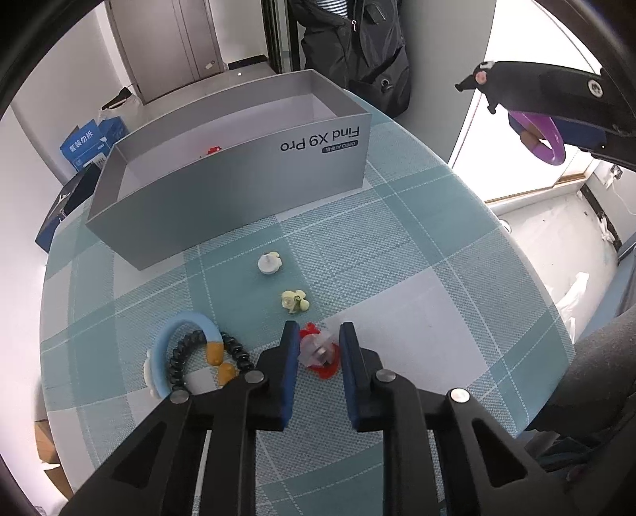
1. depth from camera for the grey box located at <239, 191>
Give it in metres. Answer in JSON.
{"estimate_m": 0.132}
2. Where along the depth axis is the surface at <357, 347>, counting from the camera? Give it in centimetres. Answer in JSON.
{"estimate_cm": 9.8}
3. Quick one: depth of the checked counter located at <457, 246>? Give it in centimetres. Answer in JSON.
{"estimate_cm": 14.7}
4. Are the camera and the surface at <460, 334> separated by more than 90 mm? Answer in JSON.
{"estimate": true}
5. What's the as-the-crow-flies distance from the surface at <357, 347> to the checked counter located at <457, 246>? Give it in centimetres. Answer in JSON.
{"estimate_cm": 10.4}
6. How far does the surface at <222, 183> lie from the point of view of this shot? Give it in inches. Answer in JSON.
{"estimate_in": 4.8}
